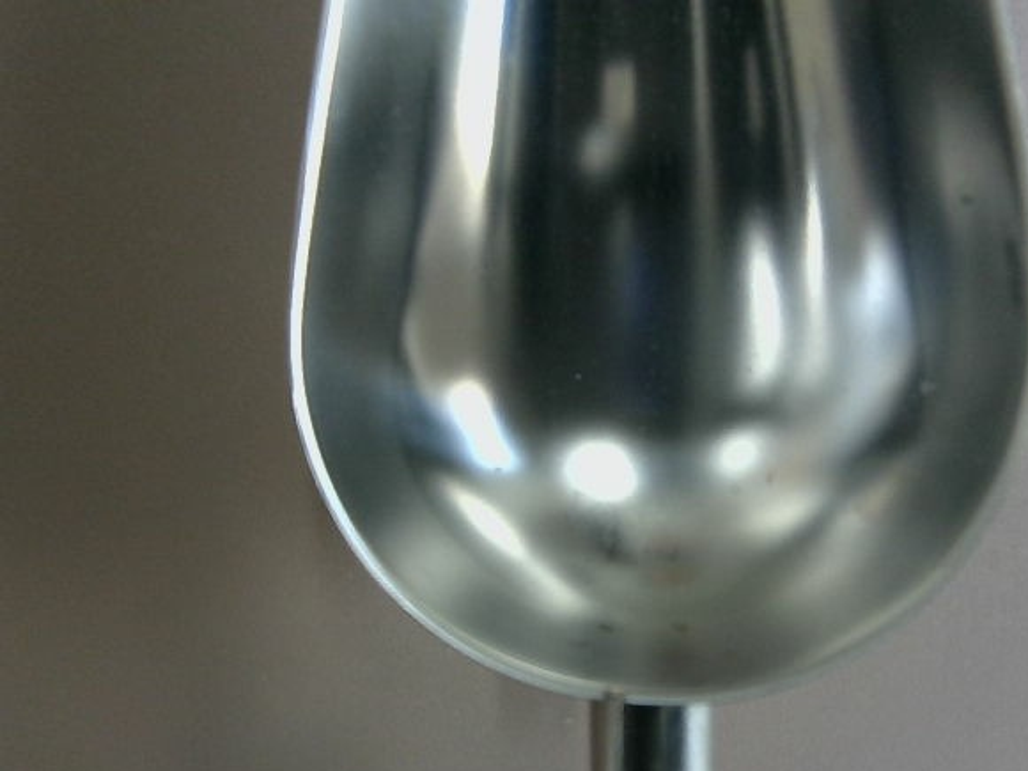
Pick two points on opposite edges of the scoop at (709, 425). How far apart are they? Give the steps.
True size ≈ 13.2 cm
Edges: (300, 425), (1016, 425)
Size in the image = 1016 − 300 = 716 px
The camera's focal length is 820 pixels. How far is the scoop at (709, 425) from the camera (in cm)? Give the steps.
Depth = focal length × true size ÷ size in the image = 820 × 13.2 ÷ 716 = 15.1 cm
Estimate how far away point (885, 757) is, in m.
0.22
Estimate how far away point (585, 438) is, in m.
0.14
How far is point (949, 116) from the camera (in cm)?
14.7
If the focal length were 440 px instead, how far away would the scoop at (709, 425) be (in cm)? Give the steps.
Depth = focal length × true size ÷ size in the image = 440 × 13.2 ÷ 716 = 8.1 cm
